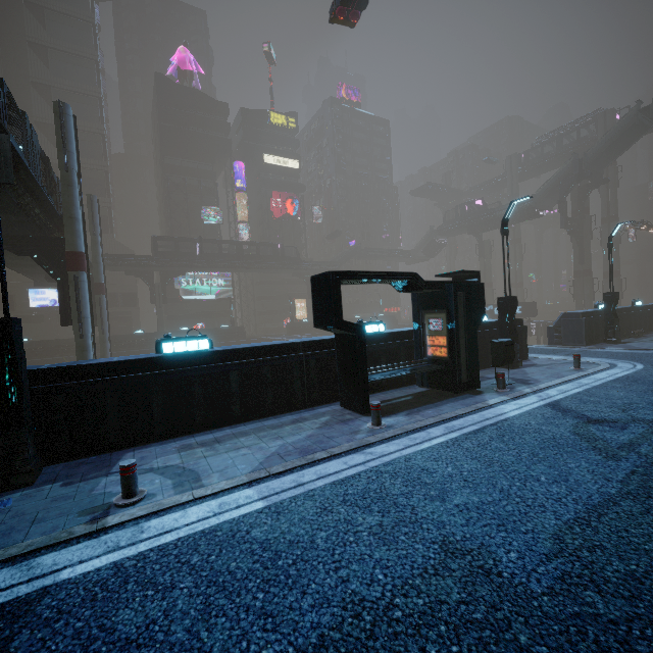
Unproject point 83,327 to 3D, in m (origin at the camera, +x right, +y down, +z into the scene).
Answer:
(-13.39, 0.03, 17.97)

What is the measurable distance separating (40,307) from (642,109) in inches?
3312

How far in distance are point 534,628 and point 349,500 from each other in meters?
2.47

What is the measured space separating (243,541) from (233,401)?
4.85 meters

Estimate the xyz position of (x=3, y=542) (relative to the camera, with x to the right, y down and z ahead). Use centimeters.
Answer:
(-427, 285, 431)

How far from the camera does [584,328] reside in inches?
740

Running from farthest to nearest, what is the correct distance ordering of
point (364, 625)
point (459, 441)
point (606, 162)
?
point (606, 162) > point (459, 441) > point (364, 625)

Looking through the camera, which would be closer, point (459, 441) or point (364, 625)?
point (364, 625)

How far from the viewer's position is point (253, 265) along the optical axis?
52344 mm

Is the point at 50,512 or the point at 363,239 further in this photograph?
the point at 363,239

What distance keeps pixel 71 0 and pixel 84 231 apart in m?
64.2

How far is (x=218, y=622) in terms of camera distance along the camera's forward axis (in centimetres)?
296

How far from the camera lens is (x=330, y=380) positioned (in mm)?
10125

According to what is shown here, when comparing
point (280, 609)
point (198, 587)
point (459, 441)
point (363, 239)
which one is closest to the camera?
point (280, 609)

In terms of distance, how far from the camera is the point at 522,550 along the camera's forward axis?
359 cm

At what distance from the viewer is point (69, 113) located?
1780 centimetres

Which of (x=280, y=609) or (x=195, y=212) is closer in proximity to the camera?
(x=280, y=609)

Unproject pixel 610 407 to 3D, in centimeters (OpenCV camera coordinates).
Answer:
(702, 200, 806)

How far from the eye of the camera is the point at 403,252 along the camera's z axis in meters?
68.1

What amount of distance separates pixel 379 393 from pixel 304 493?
6316mm

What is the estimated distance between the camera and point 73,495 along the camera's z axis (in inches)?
214

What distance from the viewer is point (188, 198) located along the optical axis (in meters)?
55.4

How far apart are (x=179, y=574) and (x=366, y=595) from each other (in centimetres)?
204
